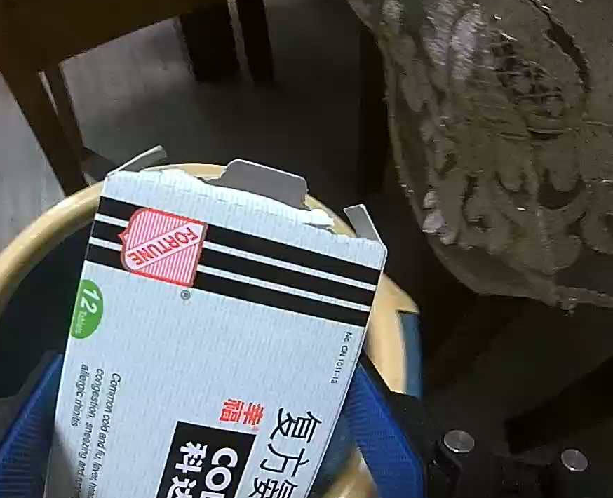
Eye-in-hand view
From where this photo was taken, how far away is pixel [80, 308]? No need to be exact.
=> 85 mm.
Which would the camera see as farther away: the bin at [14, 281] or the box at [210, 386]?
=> The bin.
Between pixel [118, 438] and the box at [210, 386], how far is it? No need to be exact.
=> 26 mm.
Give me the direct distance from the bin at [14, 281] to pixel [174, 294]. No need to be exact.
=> 214 mm.
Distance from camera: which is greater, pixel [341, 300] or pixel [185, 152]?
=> Pixel [185, 152].
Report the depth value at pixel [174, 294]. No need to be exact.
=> 91 mm.
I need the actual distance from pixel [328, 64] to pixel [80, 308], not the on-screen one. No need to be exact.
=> 834 mm.
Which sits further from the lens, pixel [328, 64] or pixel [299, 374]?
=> Pixel [328, 64].
